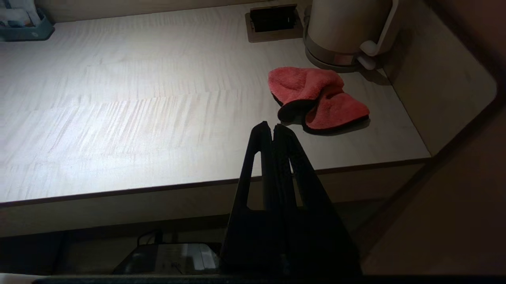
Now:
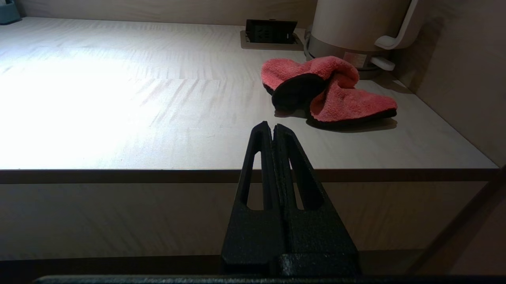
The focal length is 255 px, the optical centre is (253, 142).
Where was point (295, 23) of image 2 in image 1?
[294, 5]
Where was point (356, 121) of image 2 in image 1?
[338, 126]
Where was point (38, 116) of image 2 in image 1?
[124, 144]
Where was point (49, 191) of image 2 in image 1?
[150, 195]
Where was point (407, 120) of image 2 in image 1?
[378, 119]
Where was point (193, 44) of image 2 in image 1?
[207, 42]
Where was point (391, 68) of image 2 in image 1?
[372, 67]
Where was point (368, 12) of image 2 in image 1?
[352, 26]
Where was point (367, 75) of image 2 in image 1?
[354, 68]
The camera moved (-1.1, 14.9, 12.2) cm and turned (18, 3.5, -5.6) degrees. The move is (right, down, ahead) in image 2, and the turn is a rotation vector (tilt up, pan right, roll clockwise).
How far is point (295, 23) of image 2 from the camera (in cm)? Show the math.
Match in image 1: (294, 5)
Lens distortion: small
Without the rotation = (294, 5) rotated by (-18, -3.5, 5.6) degrees = (283, 100)
Disparity in y = 100 - 23 = 77 px
Pixels from centre = 100 - 142 = -42 px
Depth = (focal length * move down - pixels from centre * move ahead) / disparity = (255 * 14.9 - (-42) * 12.2) / 77 = (3799.5 - (-512.4)) / 77 = 4311.9 / 77 = 56.0 cm
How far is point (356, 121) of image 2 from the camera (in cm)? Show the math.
Match in image 1: (338, 126)
Lens distortion: small
Without the rotation = (338, 126) rotated by (-18, -3.5, 5.6) degrees = (321, 215)
Disparity in y = 215 - 121 = 94 px
Pixels from centre = 215 - 142 = 73 px
Depth = (focal length * move down - pixels from centre * move ahead) / disparity = (255 * 14.9 - 73 * 12.2) / 94 = (3799.5 - 890.6) / 94 = 2908.9 / 94 = 30.9 cm
